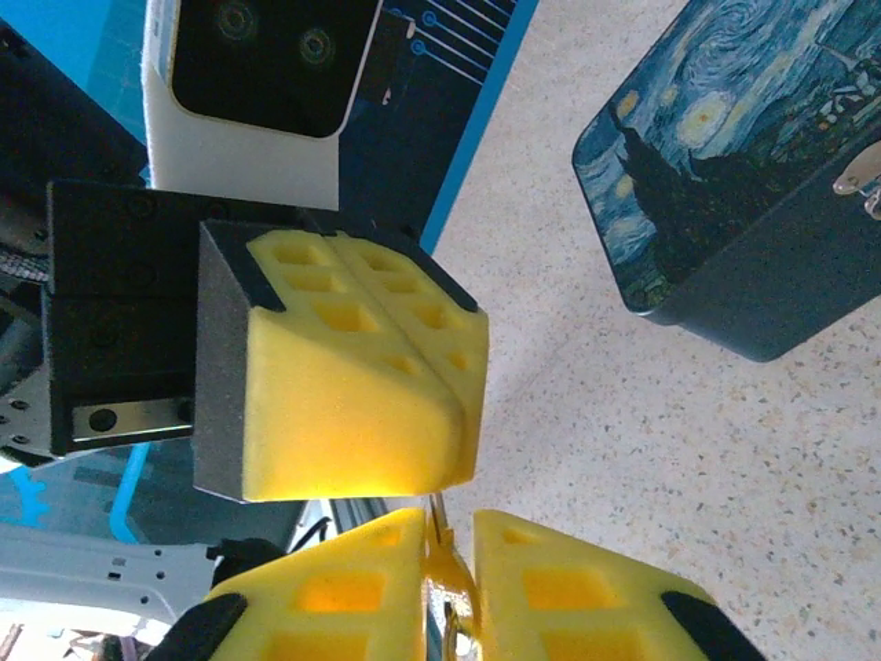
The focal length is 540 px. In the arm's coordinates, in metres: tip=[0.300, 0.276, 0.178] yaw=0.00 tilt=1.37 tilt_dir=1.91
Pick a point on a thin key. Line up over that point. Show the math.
Thin key: pixel (441, 558)
Where the gripper would land: (450, 536)
Error right in the image ≈ 0.004 m
Error up in the image ≈ -0.005 m
Image right, in the arm's axes = (cos(yaw), sin(yaw)) = (cos(0.00), sin(0.00)) = (1.000, 0.000)
Image up, in the arm's axes = (-sin(yaw), cos(yaw)) = (0.000, 1.000)
Move = error right × image right + error up × image up = 0.004 × (1.000, 0.000) + (-0.005) × (0.000, 1.000) = (0.004, -0.005) m
Goal = tip + move = (0.300, 0.276) + (0.004, -0.005) = (0.304, 0.271) m
Length of the move = √(0.004² + (-0.005)²) = 0.006 m
Already lined up (within 0.02 m)? 0.006 < 0.02, so yes
